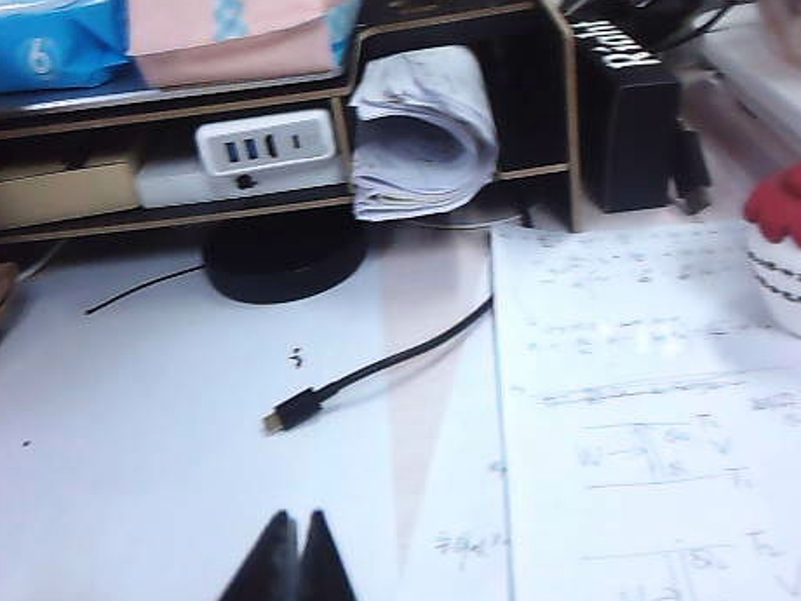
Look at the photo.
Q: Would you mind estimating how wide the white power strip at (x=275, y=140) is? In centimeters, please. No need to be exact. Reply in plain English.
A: 3 cm, roughly.
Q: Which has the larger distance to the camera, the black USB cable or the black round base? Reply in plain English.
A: Looks like the black round base.
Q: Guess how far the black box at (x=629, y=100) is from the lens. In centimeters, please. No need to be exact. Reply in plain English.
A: Close to 44 cm.
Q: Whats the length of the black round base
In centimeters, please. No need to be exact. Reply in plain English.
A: It comes to about 9 cm.
